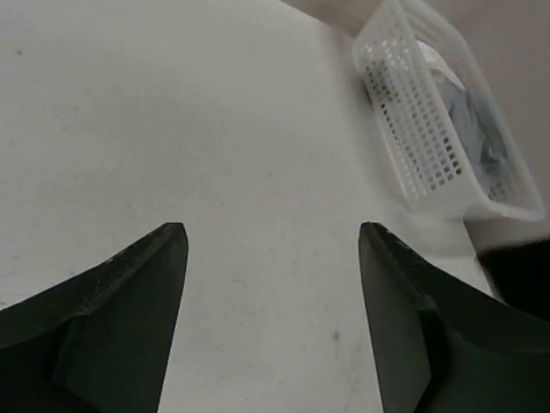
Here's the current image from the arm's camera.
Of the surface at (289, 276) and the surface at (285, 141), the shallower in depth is the surface at (289, 276).
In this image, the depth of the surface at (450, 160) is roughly 610 millimetres.
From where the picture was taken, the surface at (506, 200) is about 783 millimetres away.
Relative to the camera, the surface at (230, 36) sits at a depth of 550 millimetres.
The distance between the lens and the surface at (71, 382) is 77 millimetres.
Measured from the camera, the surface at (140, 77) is 431 millimetres away.
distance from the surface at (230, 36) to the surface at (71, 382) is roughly 517 millimetres
